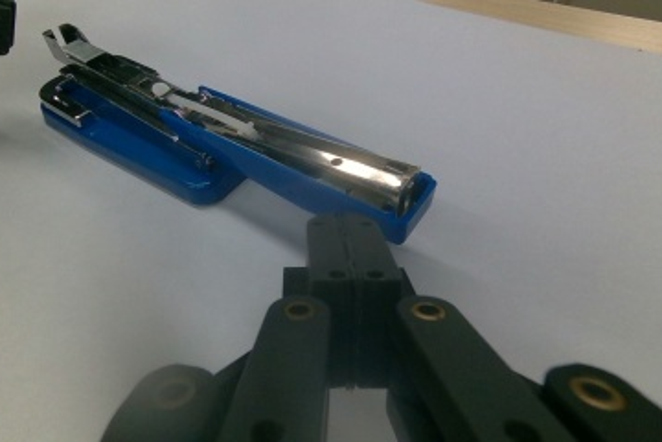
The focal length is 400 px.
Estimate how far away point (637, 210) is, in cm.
16.0
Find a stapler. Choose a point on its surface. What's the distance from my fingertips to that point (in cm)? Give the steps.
Where the fingertips would meet: at (334, 243), depth ≈ 11.2 cm
Stapler: at (195, 140), depth ≈ 16.6 cm
Ahead = object depth − fingertip depth = 16.6 − 11.2 = 5.4 cm
Right of the fingertips ≈ -5.3 cm
Down from the fingertips ≈ -3.9 cm
Straight-line distance = √(ahead² + right² + down²) = √(5.4² + (-5.3)² + (-3.9)²) = 8.5 cm
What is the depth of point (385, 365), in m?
0.07
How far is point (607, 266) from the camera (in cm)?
14.5
